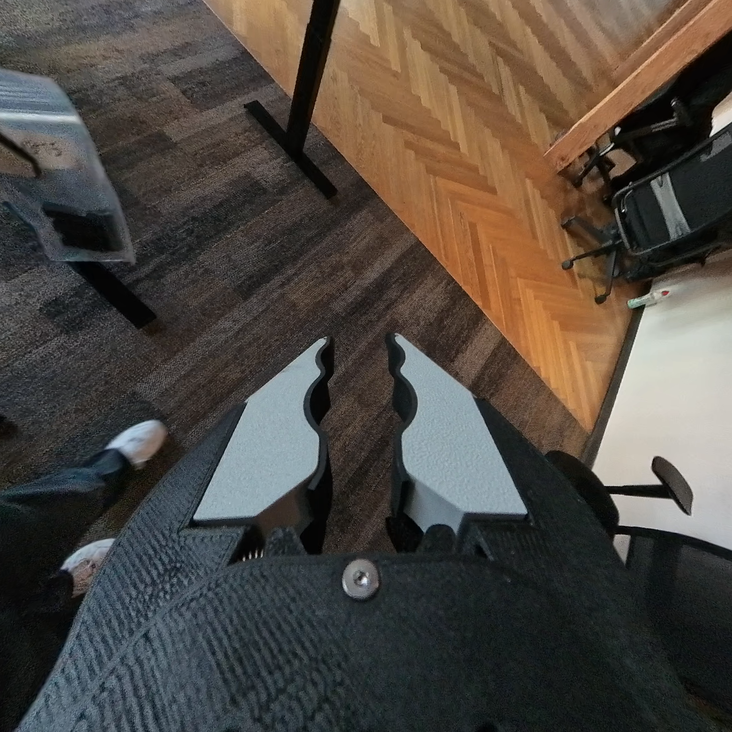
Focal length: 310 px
Which one is closer to the lens, point [169, 185] or point [187, 463], in this image?

point [187, 463]

Which one is closer to the lens, point [239, 257] or point [500, 624], in this image?

point [500, 624]

Which one is closer to the lens, point [652, 188] or point [424, 34], in this image?

point [652, 188]

Find the depth of point [413, 124]. In cm, please. Leave out the unit.

193

